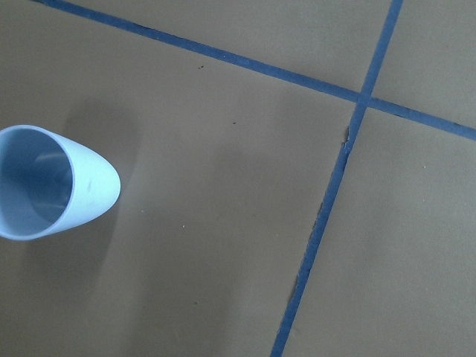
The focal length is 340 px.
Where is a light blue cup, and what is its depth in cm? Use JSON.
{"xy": [58, 185], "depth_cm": 32.2}
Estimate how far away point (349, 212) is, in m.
0.32
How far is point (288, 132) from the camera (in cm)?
32.7
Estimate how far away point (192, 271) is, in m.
0.33
